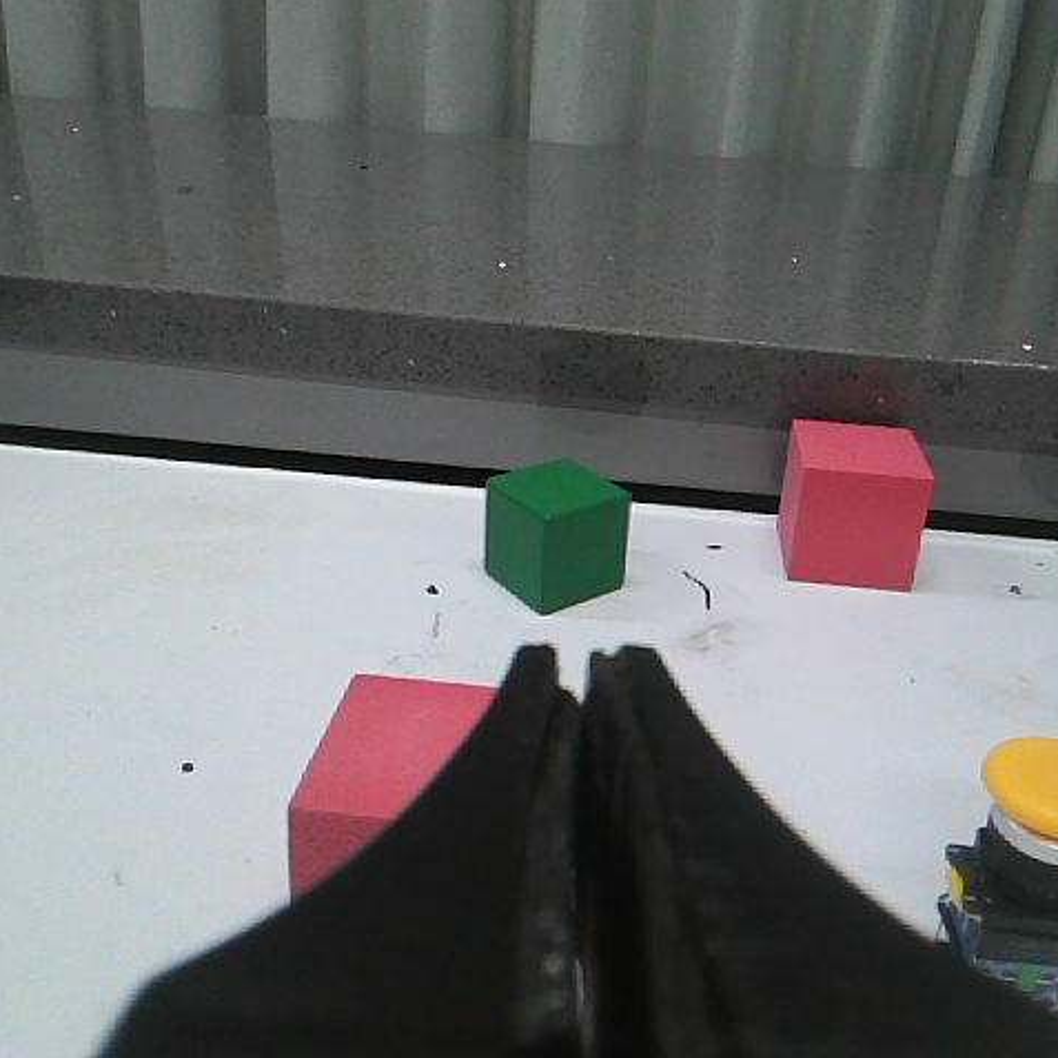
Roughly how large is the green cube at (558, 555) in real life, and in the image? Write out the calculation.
True size ≈ 7.0 cm
Edge pixels: (558, 460), (558, 608)
Size in pixels = 608 − 460 = 148 px
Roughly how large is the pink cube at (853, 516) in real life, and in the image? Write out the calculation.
True size ≈ 8.1 cm
Edge pixels: (847, 585), (863, 426)
Size in pixels = √((863 − 847)² + (585 − 426)²) = 160 px
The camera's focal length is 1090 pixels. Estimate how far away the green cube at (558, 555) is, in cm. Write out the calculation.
Depth = focal length × true size ÷ size in pixels = 1090 × 7.0 ÷ 148 = 51.6 cm
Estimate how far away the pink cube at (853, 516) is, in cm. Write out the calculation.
Depth = focal length × true size ÷ size in pixels = 1090 × 8.1 ÷ 160 = 55.2 cm
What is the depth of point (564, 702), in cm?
11.1
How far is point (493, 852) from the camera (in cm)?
7.3
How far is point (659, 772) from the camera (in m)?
0.09
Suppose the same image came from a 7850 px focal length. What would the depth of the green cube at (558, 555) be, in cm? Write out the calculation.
Depth = focal length × true size ÷ size in pixels = 7850 × 7.0 ÷ 148 = 371.3 cm
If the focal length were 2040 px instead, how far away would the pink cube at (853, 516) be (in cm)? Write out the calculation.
Depth = focal length × true size ÷ size in pixels = 2040 × 8.1 ÷ 160 = 103.3 cm
